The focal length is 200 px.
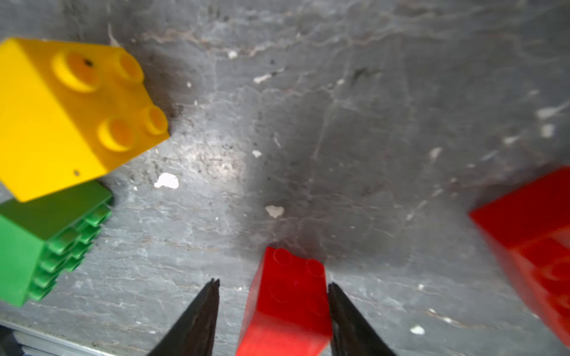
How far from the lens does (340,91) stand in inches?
2.65

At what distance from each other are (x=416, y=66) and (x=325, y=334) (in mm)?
94

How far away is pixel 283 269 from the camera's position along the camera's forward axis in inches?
3.69

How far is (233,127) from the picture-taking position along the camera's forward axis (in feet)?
0.253

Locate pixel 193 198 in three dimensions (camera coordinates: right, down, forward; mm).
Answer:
(-38, 9, 95)

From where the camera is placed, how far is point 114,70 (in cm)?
6.2

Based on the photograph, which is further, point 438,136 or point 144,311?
point 144,311

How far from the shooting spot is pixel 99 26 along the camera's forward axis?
0.067 meters

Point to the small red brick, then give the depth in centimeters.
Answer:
[286,295], 8.6 centimeters

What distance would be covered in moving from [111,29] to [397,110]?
3.93 inches

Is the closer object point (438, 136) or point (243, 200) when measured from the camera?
point (438, 136)

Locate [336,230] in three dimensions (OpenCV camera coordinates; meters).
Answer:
(0.029, 0.022, 0.093)

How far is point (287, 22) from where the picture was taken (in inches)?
2.39

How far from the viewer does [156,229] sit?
0.107 metres

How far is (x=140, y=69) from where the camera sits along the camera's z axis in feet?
0.227

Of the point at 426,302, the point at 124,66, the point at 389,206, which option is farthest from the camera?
the point at 426,302

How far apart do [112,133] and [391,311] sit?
0.152 meters

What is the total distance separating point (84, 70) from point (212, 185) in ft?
0.173
